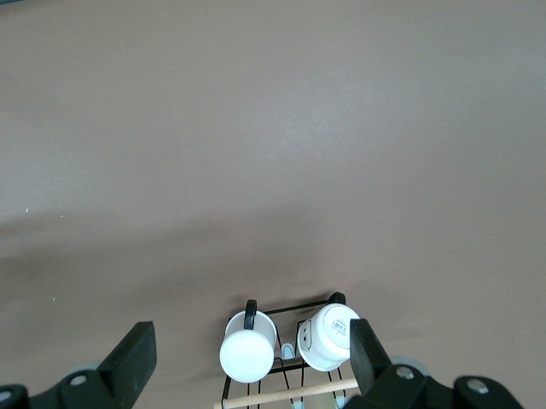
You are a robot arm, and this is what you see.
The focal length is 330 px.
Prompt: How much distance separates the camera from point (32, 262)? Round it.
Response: It's roughly 65 centimeters from the lens.

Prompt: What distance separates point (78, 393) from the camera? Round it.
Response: Its depth is about 10 centimeters.

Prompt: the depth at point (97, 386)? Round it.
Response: Somewhere near 10 centimeters.

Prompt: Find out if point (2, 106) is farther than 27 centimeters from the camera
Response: Yes.

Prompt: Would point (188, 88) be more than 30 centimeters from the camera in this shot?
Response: Yes.

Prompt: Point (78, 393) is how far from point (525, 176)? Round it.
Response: Estimated: 76 centimeters.

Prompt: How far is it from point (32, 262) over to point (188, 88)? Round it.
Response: Estimated: 46 centimeters.

